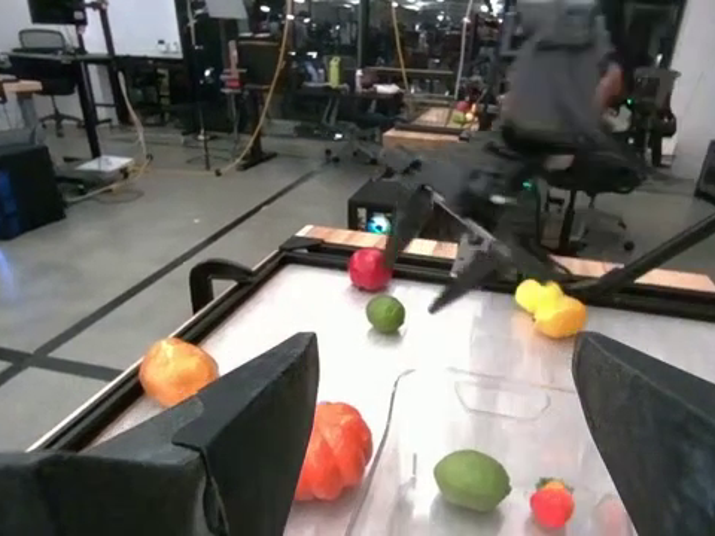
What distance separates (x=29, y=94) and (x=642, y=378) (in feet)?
13.294

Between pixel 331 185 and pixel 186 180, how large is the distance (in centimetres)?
123.6

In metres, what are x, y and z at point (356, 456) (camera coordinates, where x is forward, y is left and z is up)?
(0.384, 0.000, -0.151)

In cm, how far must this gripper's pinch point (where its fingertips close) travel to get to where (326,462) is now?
30.3

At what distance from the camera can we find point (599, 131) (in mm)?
307

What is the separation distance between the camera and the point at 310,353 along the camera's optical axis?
0.320 ft

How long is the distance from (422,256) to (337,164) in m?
4.288

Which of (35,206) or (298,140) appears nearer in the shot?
(35,206)

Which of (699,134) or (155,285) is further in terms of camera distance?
(699,134)

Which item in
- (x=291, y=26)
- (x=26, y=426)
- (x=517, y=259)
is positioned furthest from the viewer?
(x=291, y=26)

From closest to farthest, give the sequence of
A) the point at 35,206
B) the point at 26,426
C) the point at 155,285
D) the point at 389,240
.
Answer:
1. the point at 389,240
2. the point at 26,426
3. the point at 155,285
4. the point at 35,206

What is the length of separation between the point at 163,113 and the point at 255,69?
147.9 centimetres

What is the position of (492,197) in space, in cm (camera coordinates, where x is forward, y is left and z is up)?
(35.2, -10.1, 5.3)

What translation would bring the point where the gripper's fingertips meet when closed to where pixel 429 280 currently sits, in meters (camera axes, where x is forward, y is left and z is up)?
(0.673, -0.099, -0.001)

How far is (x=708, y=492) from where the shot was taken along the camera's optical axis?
2.42 inches

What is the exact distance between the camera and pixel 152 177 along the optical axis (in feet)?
14.295

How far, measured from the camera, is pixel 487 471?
0.376 m

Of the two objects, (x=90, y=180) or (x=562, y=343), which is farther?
(x=90, y=180)

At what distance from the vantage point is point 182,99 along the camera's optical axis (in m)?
4.993

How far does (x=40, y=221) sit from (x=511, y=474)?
139.79 inches

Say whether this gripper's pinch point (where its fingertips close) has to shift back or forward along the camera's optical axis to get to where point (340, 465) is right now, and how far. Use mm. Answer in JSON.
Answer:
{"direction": "forward", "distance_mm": 270}

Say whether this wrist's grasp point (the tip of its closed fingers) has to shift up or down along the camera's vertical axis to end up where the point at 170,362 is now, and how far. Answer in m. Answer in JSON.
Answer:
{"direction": "down", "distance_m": 0.073}

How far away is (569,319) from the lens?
24.24 inches

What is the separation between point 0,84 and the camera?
2992 millimetres

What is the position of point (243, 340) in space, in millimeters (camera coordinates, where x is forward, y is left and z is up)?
(629, 143, -92)

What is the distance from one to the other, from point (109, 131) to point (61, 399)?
14.464ft

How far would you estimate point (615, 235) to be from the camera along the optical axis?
121.69 inches
